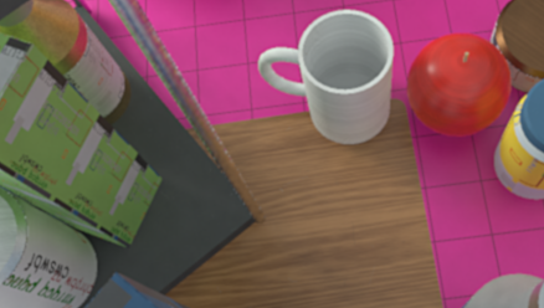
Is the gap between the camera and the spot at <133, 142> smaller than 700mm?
yes
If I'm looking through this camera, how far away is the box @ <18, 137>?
335mm
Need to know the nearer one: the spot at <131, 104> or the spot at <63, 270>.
the spot at <63, 270>
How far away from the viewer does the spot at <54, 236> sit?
425mm
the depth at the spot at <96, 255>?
492mm
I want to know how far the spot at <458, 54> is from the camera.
445mm
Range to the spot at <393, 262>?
467mm
